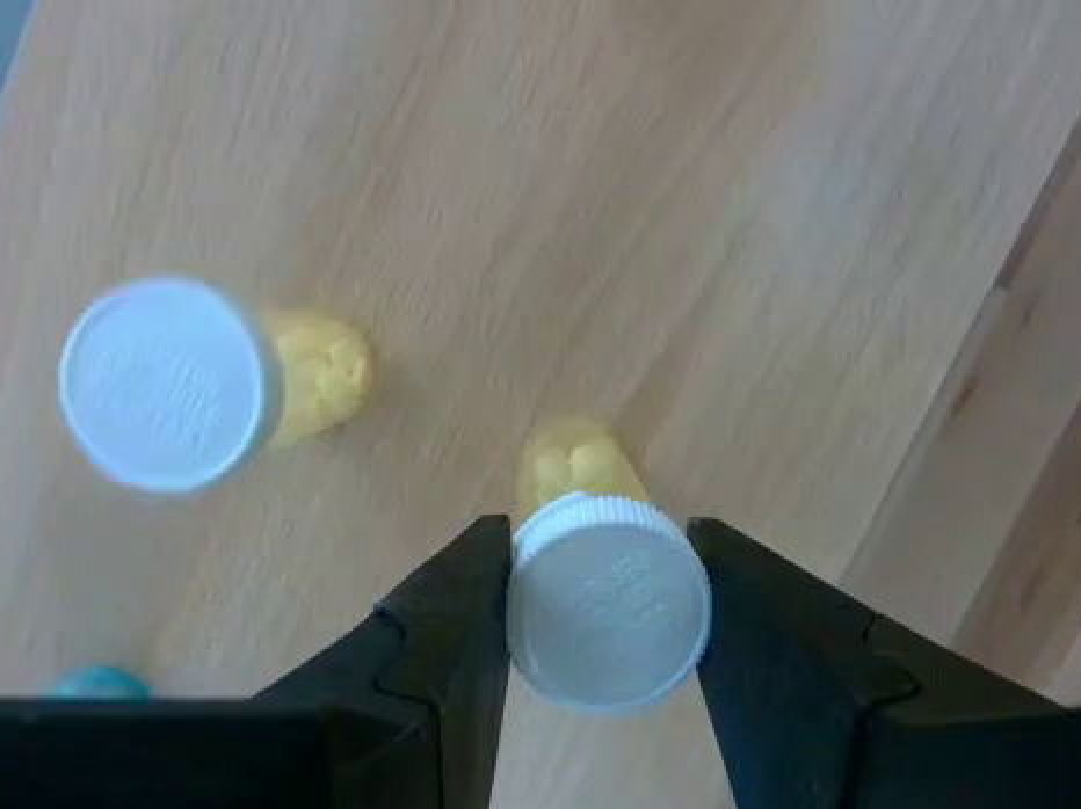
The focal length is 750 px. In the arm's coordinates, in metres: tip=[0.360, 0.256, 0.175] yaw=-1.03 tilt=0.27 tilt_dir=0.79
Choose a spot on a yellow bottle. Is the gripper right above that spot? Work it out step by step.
Yellow bottle: at (597, 592)
Spot straight below the gripper: (612, 554)
Error right in the picture ≈ -0.002 m
Error up in the picture ≈ 0.001 m
Picture right, in the arm's axes = (cos(yaw), sin(yaw)) = (cos(-1.03), sin(-1.03)) = (0.515, -0.857)
Picture up, in the arm's axes = (-sin(yaw), cos(yaw)) = (0.857, 0.515)
Move = error right × picture right + error up × picture up = -0.002 × (0.515, -0.857) + 0.001 × (0.857, 0.515) = (0.000, 0.002) m
New position = tip + move = (0.360, 0.256) + (0.000, 0.002) = (0.360, 0.258) m
Distance to move = √(0.000² + 0.002²) = 0.002 m
Lined up (within 0.02 m)? 0.002 < 0.02, so yes
